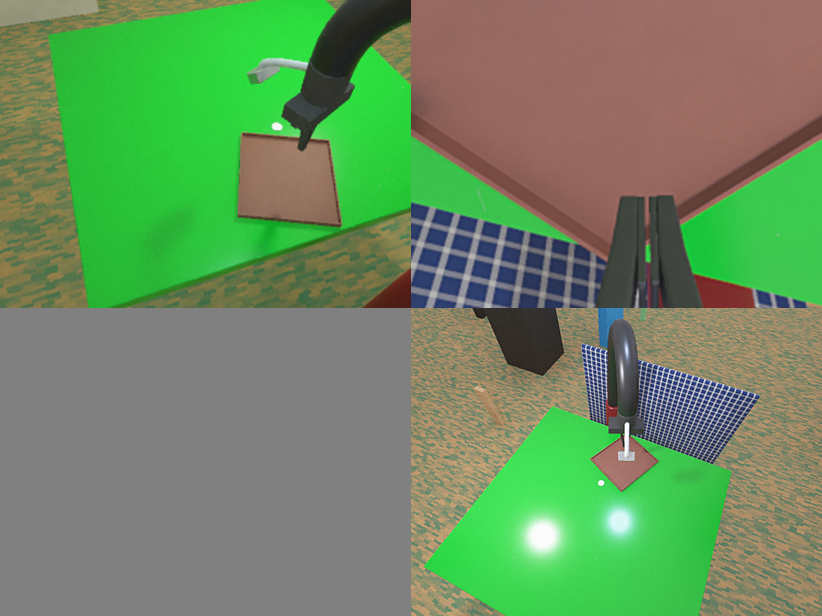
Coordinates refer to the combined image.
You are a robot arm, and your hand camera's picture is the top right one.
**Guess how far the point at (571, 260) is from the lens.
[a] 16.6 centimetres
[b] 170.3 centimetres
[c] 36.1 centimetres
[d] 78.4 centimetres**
[d] 78.4 centimetres

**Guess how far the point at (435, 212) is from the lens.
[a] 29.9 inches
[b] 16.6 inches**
[a] 29.9 inches

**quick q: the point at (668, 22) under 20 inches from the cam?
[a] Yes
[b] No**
[a] Yes

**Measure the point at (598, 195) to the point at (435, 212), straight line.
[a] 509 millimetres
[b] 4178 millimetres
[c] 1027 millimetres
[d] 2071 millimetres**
[a] 509 millimetres

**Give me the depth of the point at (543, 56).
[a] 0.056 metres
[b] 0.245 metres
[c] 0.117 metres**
[b] 0.245 metres

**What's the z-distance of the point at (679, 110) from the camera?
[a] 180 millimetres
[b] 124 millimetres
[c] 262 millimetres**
[c] 262 millimetres

